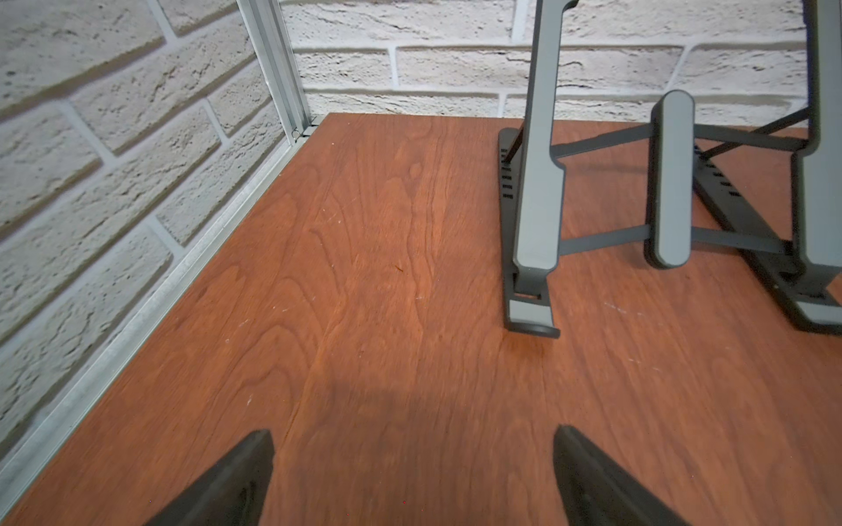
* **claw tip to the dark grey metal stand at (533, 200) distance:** 16 cm
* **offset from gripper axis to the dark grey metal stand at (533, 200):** right 8 cm; up 4 cm
